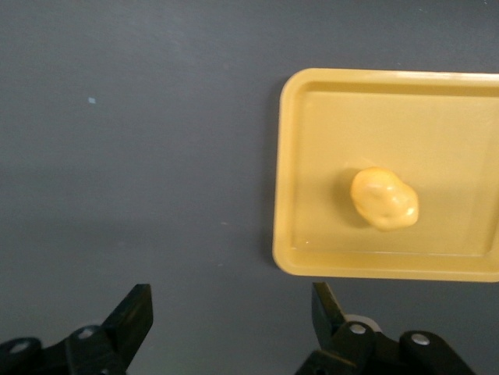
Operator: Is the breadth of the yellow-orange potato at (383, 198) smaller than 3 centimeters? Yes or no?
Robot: No.
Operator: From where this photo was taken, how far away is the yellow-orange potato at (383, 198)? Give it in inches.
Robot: 13.8
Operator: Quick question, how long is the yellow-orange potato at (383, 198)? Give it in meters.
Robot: 0.089
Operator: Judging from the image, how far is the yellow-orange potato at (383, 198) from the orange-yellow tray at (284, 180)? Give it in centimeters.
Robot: 11.9
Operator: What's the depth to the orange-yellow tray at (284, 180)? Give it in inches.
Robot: 14.9
